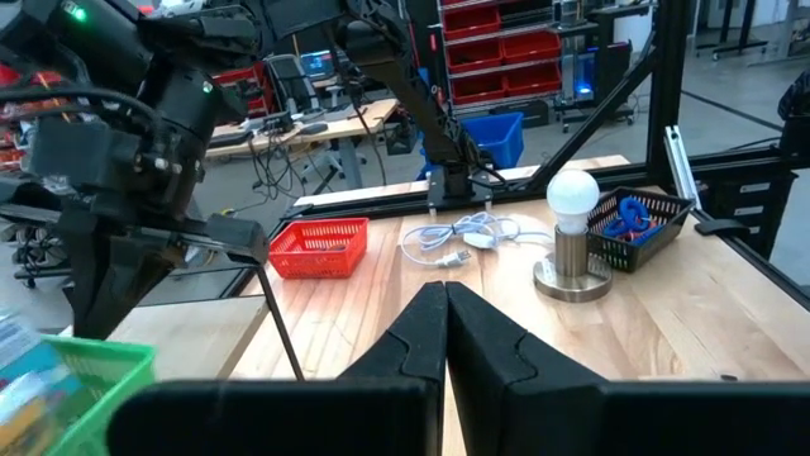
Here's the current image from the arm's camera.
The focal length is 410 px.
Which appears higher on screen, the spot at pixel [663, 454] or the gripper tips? the gripper tips
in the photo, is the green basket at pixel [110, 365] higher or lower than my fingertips lower
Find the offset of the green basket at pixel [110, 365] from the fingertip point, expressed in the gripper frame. left: 19.3 cm, down: 10.6 cm, forward: 10.8 cm
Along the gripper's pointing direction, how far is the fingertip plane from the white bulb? roughly 36.6 cm
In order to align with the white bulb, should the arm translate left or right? right
